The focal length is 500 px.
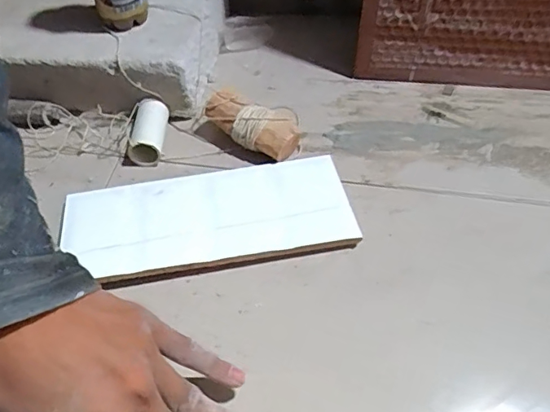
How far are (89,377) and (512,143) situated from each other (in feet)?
1.38

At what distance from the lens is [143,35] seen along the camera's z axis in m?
0.49

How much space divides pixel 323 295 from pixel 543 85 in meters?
0.33

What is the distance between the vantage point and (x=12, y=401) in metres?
0.25

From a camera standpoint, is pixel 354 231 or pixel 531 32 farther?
pixel 531 32

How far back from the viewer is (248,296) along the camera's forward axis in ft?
1.32

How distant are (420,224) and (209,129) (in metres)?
0.23

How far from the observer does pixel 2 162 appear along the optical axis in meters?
0.27

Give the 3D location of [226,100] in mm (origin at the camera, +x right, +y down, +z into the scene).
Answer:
(-48, -103, 477)

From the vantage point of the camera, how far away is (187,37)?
486 millimetres

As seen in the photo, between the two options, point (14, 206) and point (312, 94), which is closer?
point (14, 206)

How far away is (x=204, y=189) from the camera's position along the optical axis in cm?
45.1

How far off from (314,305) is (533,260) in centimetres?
17.5

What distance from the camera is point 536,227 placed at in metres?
0.43

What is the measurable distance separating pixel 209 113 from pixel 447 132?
235 millimetres

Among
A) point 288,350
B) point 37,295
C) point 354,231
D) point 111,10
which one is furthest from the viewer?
point 111,10

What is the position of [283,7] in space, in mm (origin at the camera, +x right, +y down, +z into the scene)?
(12, -265, 653)

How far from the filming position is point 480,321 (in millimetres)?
386

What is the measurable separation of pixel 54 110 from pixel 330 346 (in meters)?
0.37

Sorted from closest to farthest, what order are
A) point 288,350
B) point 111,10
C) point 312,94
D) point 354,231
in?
point 288,350, point 354,231, point 111,10, point 312,94

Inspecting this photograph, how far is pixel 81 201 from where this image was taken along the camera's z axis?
0.44 m

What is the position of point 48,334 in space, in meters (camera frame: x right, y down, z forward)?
(-0.118, 0.067, 0.254)

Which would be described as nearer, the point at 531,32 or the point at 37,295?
the point at 37,295
